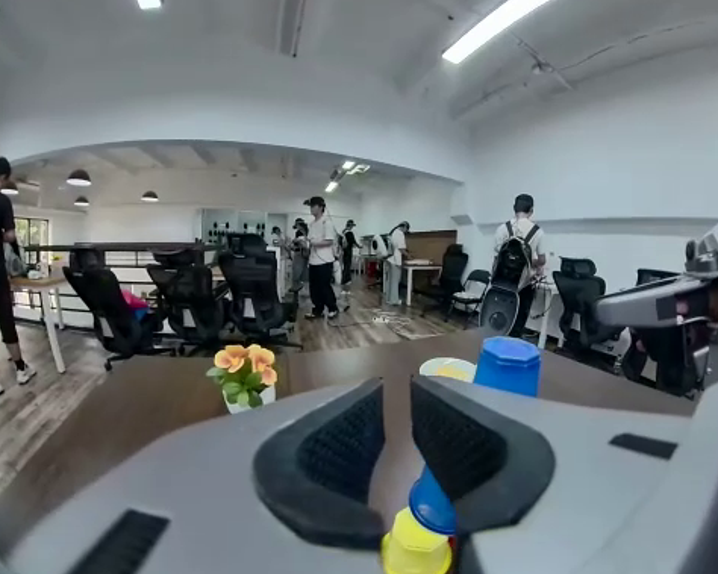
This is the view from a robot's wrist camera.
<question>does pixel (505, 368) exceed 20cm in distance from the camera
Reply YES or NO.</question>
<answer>NO</answer>
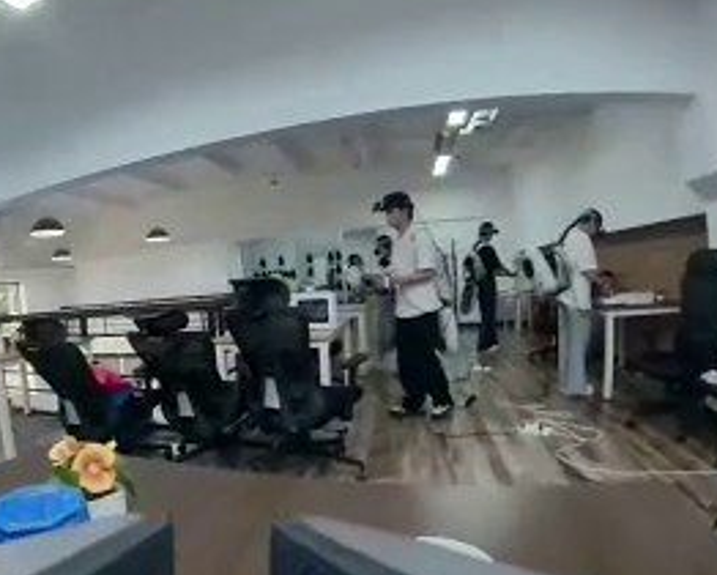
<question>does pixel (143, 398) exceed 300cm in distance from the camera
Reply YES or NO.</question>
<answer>NO</answer>
